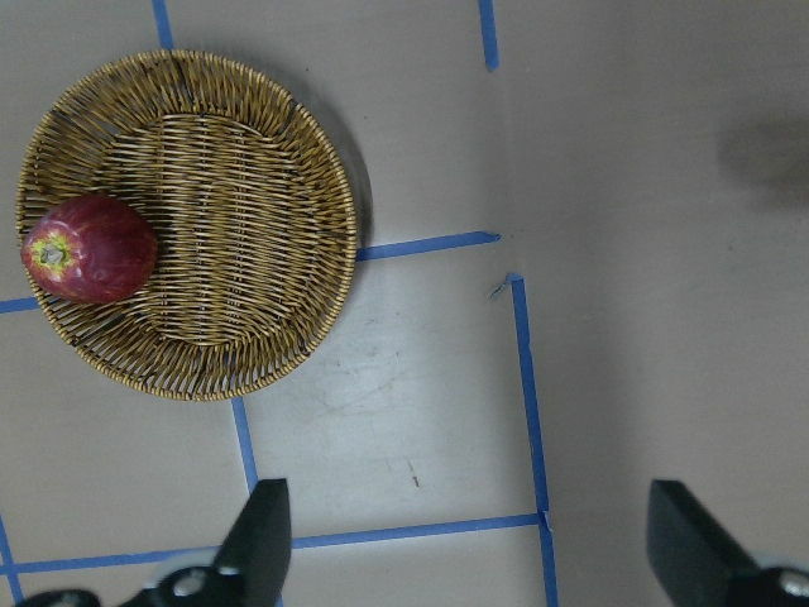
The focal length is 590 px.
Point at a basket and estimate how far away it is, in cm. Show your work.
Location: (186, 135)
Edges: (145, 53), (230, 396)
Span in the image = sqrt((230 - 145)^2 + (396 - 53)^2) = 353 px
Actual span ≈ 25.0 cm
Depth = focal length * actual span / span in the image = 590 * 25.0 / 353 = 41.8 cm
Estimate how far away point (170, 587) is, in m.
0.100
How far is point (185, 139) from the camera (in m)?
0.445
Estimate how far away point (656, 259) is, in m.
0.446
